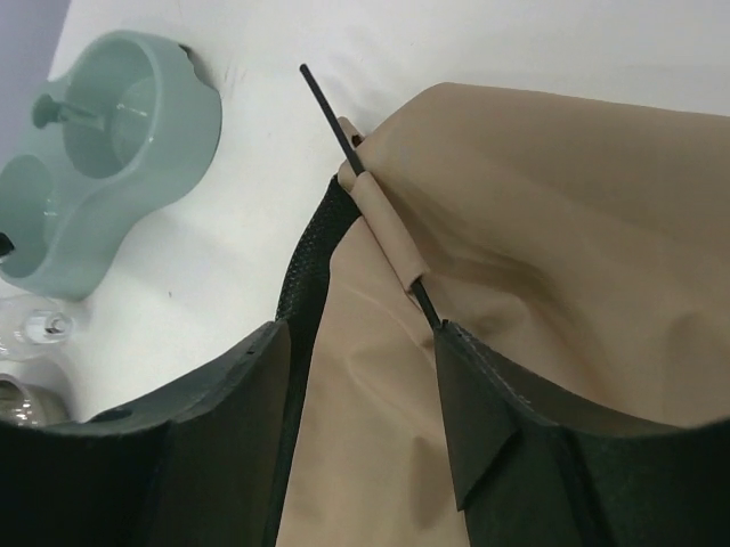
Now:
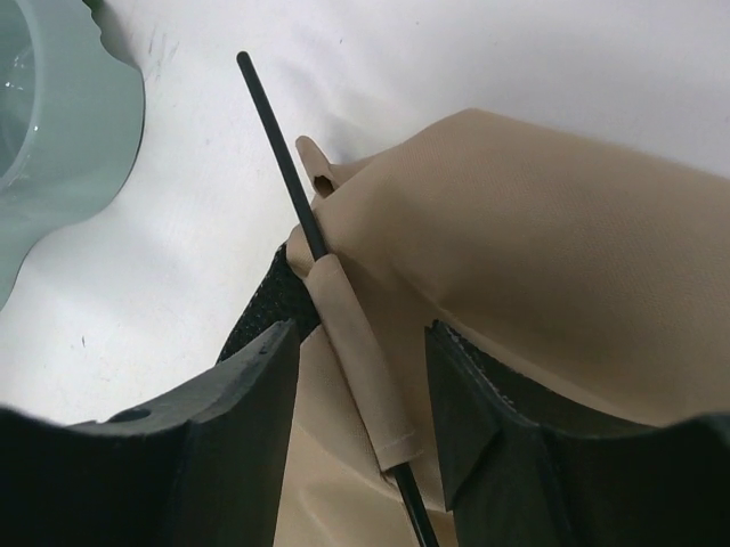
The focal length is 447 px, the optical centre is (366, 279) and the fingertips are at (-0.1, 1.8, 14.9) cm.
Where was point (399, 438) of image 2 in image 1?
[415, 262]
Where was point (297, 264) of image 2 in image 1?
[345, 183]
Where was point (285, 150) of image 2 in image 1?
[334, 118]
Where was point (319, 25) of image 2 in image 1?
[348, 51]
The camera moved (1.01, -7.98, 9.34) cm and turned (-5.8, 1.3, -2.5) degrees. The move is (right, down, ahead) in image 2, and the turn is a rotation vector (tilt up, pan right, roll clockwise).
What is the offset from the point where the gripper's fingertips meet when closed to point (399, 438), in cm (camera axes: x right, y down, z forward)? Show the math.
In image 1: (415, 262)
Lens distortion: small
Corrected for the turn = (415, 262) rotated by (5.8, -1.3, 2.5) degrees = (407, 218)
Parallax in y = 218 - 438 = -220 px
Pixels from centre = 218 - 279 = -61 px
Depth = (focal length * move down - pixels from centre * move ahead) / parallax = (447 * (-7.98) - (-61) * 9.34) / (-220) = (-3567.06 - (-569.74)) / (-220) = -2997.32 / (-220) = 13.6 cm
Right of the camera = (x - centre x) * depth / focal length = (399 - 366) * 13.6 / 447 = 1.0 cm
Down from the camera = (y - centre y) * depth / focal length = (438 - 279) * 13.6 / 447 = 4.8 cm
Offset = (right, down, depth) - fingertips = (1.0, 4.8, 13.6) - (-0.1, 1.8, 14.9) = (1.1, 3.0, -1.3) cm
Would the fingertips close on that exact spot? maybe
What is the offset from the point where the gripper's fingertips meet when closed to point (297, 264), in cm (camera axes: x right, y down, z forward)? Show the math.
In image 1: (345, 183)
Lens distortion: small
Corrected for the turn = (345, 183) rotated by (5.8, -1.3, 2.5) degrees = (339, 133)
Parallax in y = 133 - 264 = -131 px
Pixels from centre = 133 - 279 = -146 px
Depth = (focal length * move down - pixels from centre * move ahead) / parallax = (447 * (-7.98) - (-146) * 9.34) / (-131) = (-3567.06 - (-1363.64)) / (-131) = -2203.42 / (-131) = 16.8 cm
Right of the camera = (x - centre x) * depth / focal length = (297 - 366) * 16.8 / 447 = -2.6 cm
Down from the camera = (y - centre y) * depth / focal length = (264 - 279) * 16.8 / 447 = -0.6 cm
Offset = (right, down, depth) - fingertips = (-2.6, -0.6, 16.8) - (-0.1, 1.8, 14.9) = (-2.5, -2.4, 1.9) cm
Would the fingertips close on that exact spot? no
